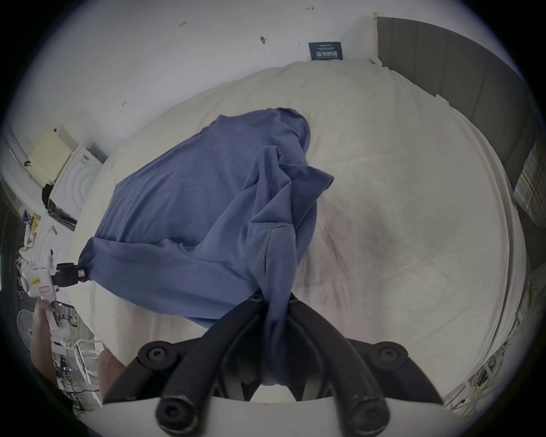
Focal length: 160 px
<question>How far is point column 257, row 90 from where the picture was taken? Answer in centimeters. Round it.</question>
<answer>Maybe 42 cm.</answer>
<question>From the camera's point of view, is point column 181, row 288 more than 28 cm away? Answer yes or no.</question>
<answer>no</answer>
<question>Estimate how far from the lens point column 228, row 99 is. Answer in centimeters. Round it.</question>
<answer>I'd say 45 cm.</answer>
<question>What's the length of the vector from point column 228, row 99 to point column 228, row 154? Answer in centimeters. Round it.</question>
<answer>Around 36 cm, point to point.</answer>
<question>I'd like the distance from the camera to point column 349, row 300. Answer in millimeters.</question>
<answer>The depth is 145 mm.</answer>
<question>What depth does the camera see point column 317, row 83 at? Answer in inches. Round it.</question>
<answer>Close to 14 in.</answer>
